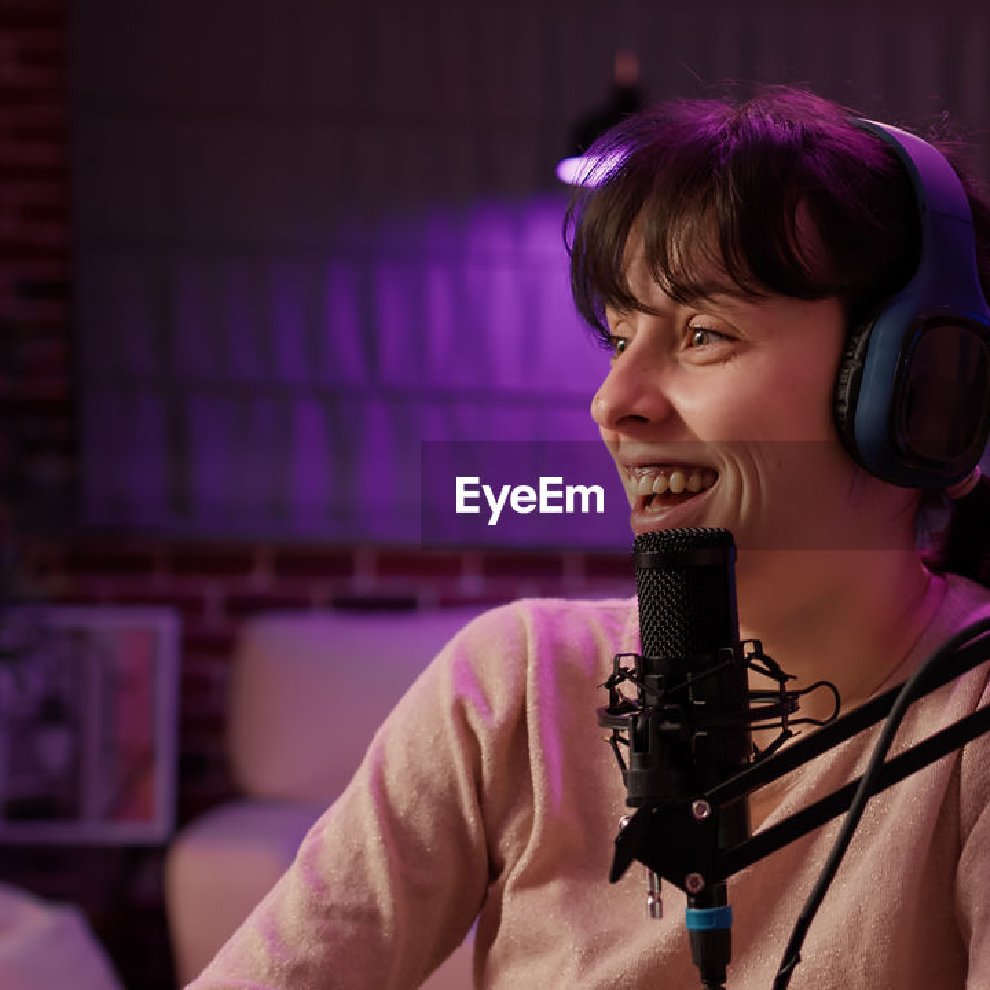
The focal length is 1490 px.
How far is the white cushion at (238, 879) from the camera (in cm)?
267.4
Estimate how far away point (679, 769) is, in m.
0.67
